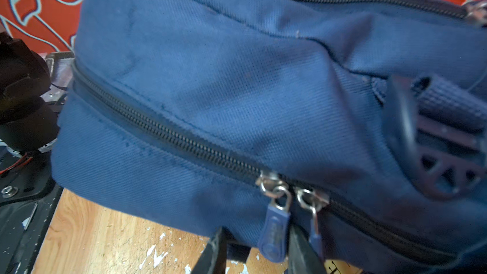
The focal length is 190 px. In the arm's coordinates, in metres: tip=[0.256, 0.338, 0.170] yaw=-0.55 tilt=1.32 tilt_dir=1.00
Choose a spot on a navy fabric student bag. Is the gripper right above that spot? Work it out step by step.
Navy fabric student bag: at (262, 84)
Going straight down, the gripper lands at: (254, 234)
Gap right in the image ~ -0.002 m
Gap up in the image ~ 0.029 m
Image right, in the arm's axes = (cos(yaw), sin(yaw)) = (cos(-0.55), sin(-0.55)) = (0.853, -0.523)
Image up, in the arm's axes = (-sin(yaw), cos(yaw)) = (0.523, 0.853)
Move = gap right * image right + gap up * image up = -0.002 * (0.853, -0.523) + 0.029 * (0.523, 0.853) = (0.013, 0.026) m
Target = tip + move = (0.256, 0.338) + (0.013, 0.026) = (0.269, 0.364) m
Length of the move = sqrt(0.013**2 + 0.026**2) = 0.029 m
Lined up (within 0.02 m)? 0.029 >= 0.02, so no
